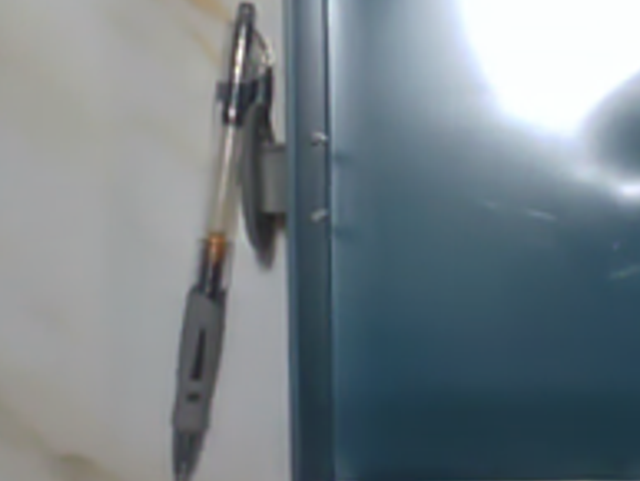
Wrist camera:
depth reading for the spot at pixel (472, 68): 437 millimetres.
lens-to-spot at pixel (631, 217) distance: 435 millimetres.
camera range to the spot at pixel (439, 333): 440 millimetres.
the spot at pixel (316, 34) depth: 432 millimetres.
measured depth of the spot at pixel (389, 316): 441 millimetres.
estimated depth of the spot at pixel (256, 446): 444 millimetres.
